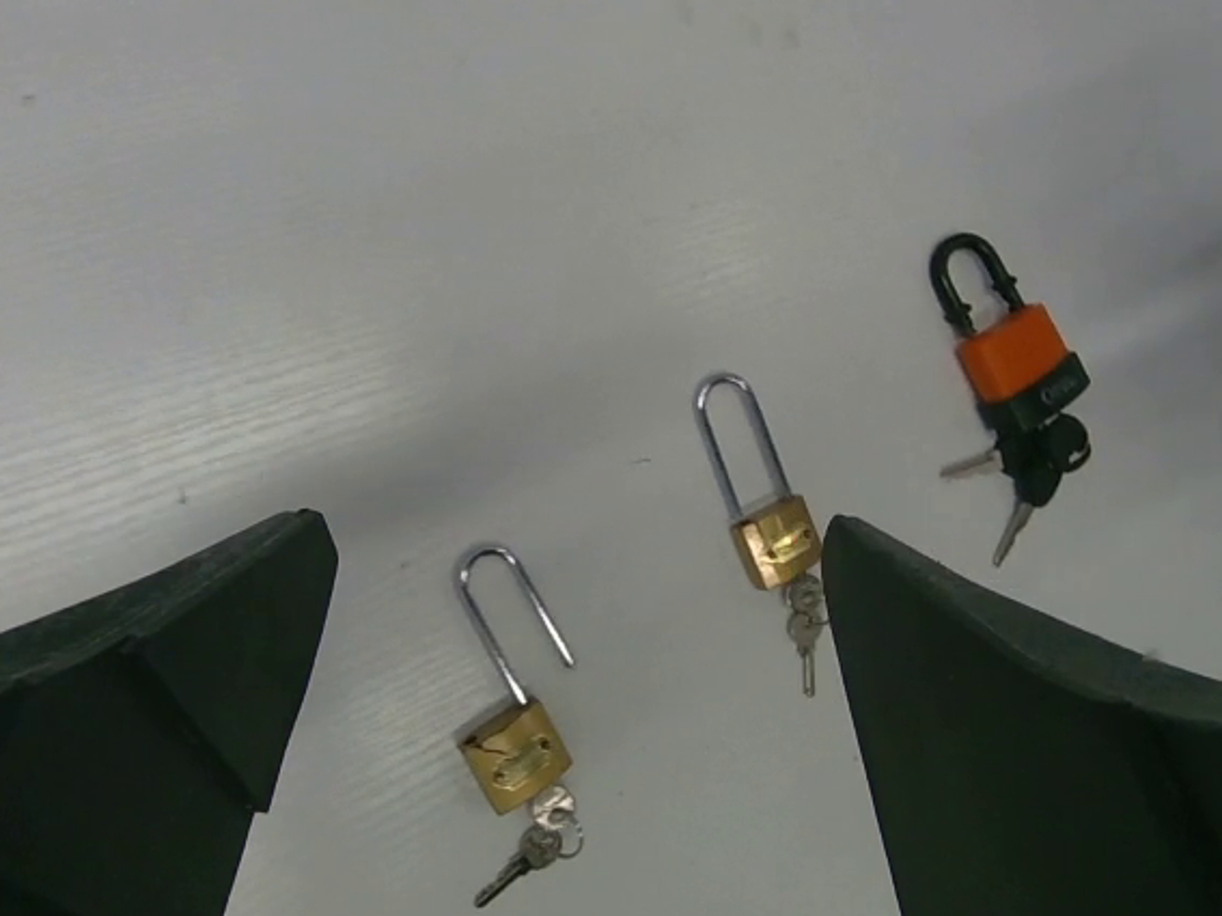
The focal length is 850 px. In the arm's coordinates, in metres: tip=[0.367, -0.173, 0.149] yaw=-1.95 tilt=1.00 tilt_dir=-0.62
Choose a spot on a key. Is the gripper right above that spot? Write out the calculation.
Key: pixel (526, 852)
Spot straight below the gripper: (448, 508)
Error right in the image ≈ 0.029 m
Error up in the image ≈ -0.116 m
Image right, in the arm's axes = (cos(yaw), sin(yaw)) = (cos(-1.95), sin(-1.95)) = (-0.370, -0.929)
Image up, in the arm's axes = (-sin(yaw), cos(yaw)) = (0.929, -0.370)
Move = error right · image right + error up · image up = 0.029 · (-0.370, -0.929) + (-0.116) · (0.929, -0.370) = (-0.118, 0.016) m
New position = tip + move = (0.367, -0.173) + (-0.118, 0.016) = (0.249, -0.157) m
Length of the move = √((-0.118)² + 0.016²) = 0.119 m
Lined up (within 0.02 m)? 0.119 ≥ 0.02, so no
